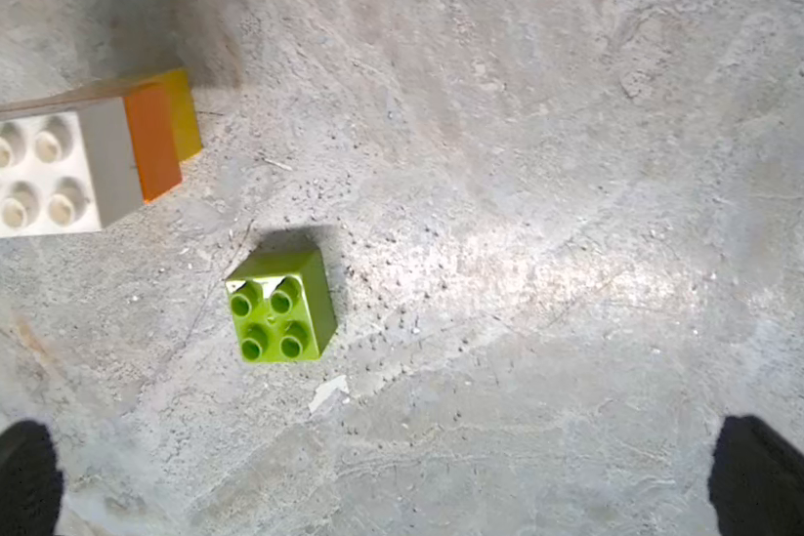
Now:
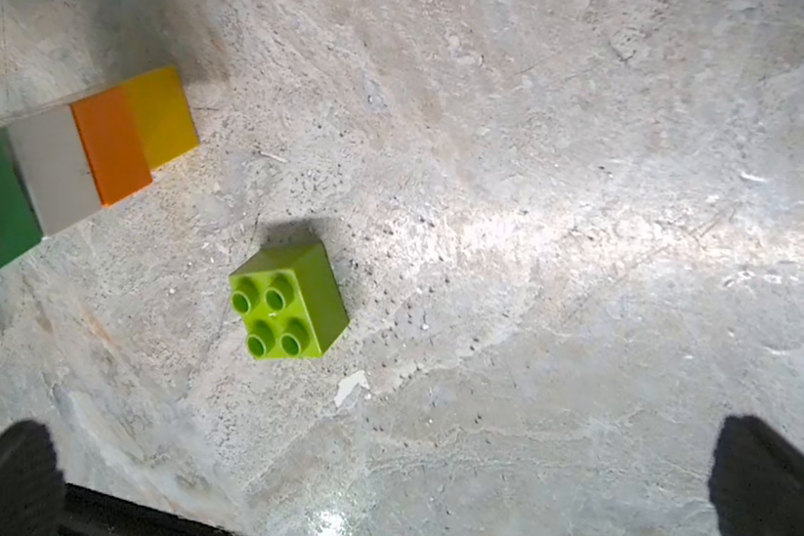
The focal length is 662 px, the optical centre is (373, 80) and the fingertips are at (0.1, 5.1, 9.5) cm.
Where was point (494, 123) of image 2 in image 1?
[508, 144]
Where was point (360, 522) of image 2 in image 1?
[319, 529]
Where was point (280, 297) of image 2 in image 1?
[286, 299]
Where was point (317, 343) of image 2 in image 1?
[315, 345]
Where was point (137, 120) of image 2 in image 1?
[171, 117]
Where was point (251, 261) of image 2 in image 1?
[241, 266]
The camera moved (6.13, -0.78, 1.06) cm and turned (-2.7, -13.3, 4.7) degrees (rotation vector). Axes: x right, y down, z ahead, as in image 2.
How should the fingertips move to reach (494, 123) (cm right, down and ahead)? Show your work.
Match in image 1: (508, 144)
Lens distortion: small
With the camera's turn undone = (508, 144) rotated by (2.7, 13.3, -4.7) degrees = (682, 98)
Disparity in x = 682 - 494 = 188 px
Pixels from centre = 682 - 373 = 309 px
Depth = (focal length * move right - pixels from centre * move ahead) / disparity = (662 * 6.13 - 309 * 1.06) / 188 = (4058.06 - 327.54) / 188 = 3730.52 / 188 = 19.8 cm
Right of the camera = (x - centre x) * depth / focal length = (494 - 373) * 19.8 / 662 = 3.6 cm
Down from the camera = (y - centre y) * depth / focal length = (123 - 80) * 19.8 / 662 = 1.3 cm
From the fingertips = (right, down, depth) - fingertips = (3.6, 1.3, 19.8) - (0.1, 5.1, 9.5) = (3.5, -3.8, 10.3) cm
Between the fingers? no
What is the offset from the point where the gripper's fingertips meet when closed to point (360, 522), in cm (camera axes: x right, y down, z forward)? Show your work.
Match in image 1: (319, 529)
Lens distortion: small
With the camera's turn undone = (319, 529) rotated by (2.7, 13.3, -4.7) degrees = (508, 487)
Disparity in x = 508 - 360 = 148 px
Pixels from centre = 508 - 373 = 135 px
Depth = (focal length * move right - pixels from centre * move ahead) / disparity = (662 * 6.13 - 135 * 1.06) / 148 = (4058.06 - 143.1) / 148 = 3914.96 / 148 = 26.5 cm
Right of the camera: about -0.5 cm
Down from the camera: about 16.6 cm
From the fingertips = (right, down, depth) - fingertips = (-0.5, 16.6, 26.5) - (0.1, 5.1, 9.5) = (-0.6, 11.5, 17.0) cm
Between the fingers? no
